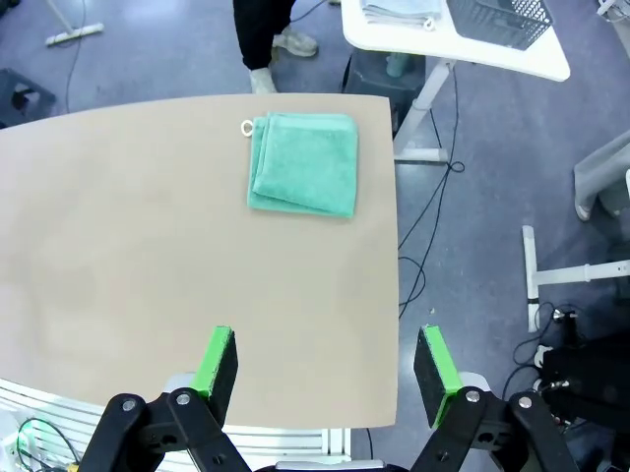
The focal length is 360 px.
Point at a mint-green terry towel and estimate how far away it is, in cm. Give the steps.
Position in the image: (302, 167)
Opposite edges: (251, 158), (356, 166)
Apparent size = sqrt((356 - 251)**2 + (166 - 158)**2) = 105 px
Actual size ~ 18.3 cm
Distance = focal length * actual size / apparent size = 360 * 18.3 / 105 = 62.7 cm
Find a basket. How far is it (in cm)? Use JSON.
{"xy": [513, 24], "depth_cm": 59.8}
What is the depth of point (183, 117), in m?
0.623
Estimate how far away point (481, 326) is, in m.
1.456
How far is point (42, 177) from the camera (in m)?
0.599
